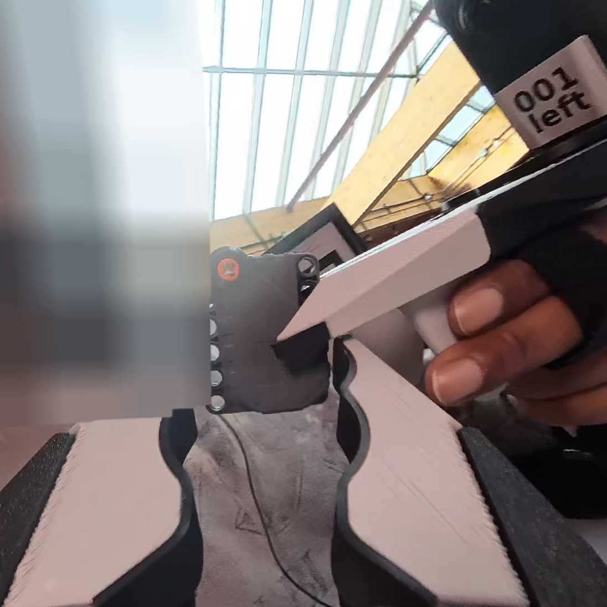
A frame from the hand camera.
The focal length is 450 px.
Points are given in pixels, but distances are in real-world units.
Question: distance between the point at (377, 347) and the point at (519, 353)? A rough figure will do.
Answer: Best guess: 2 inches.

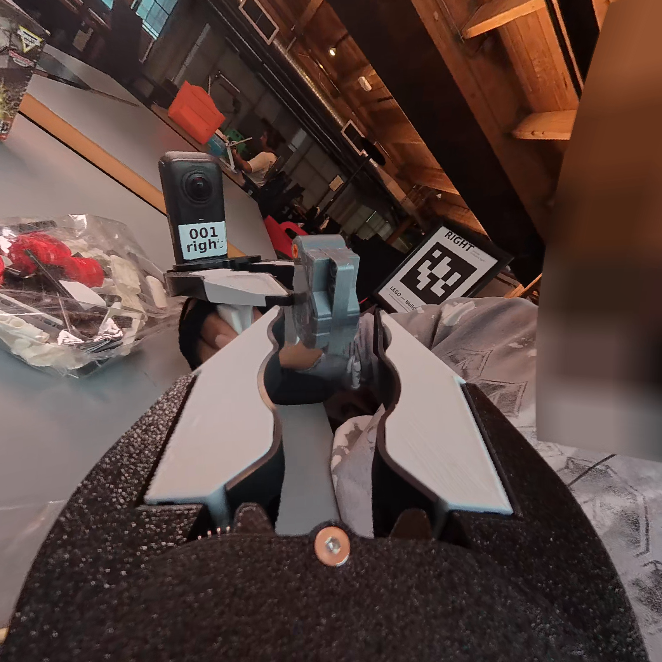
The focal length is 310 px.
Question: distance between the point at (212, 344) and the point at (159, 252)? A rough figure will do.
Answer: Best guess: 13 inches.

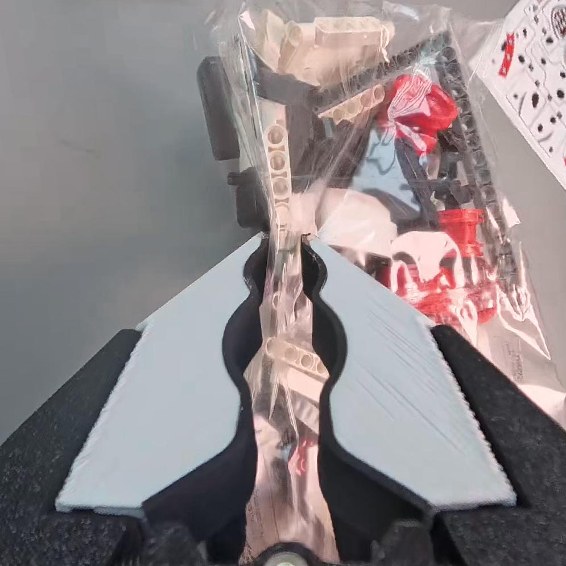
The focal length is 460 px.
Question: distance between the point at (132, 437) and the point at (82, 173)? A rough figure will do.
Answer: Best guess: 5 inches.

